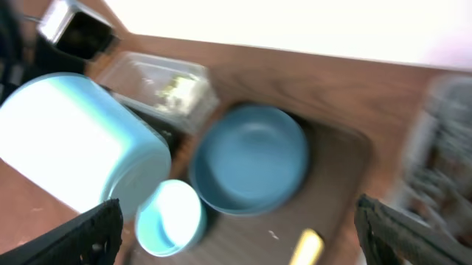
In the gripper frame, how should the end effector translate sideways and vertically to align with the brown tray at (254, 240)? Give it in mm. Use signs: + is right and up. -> 31, -237
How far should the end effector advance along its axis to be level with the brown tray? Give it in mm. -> 195
